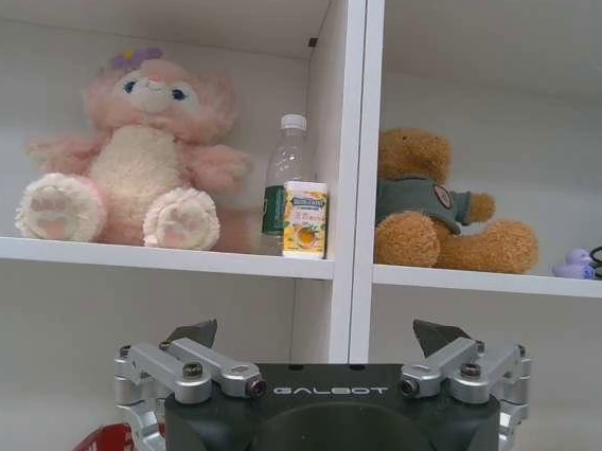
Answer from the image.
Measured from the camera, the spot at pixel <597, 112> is 29 inches away.
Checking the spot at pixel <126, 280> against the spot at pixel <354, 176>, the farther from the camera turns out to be the spot at pixel <126, 280>.
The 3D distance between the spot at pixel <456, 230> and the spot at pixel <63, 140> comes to 19 inches.
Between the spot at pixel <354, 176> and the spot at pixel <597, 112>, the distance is 24 inches.
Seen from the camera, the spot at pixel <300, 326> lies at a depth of 21 inches.
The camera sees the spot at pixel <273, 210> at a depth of 19 inches.
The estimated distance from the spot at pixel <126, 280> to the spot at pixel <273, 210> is 10 inches.
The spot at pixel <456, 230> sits 21 inches from the camera.
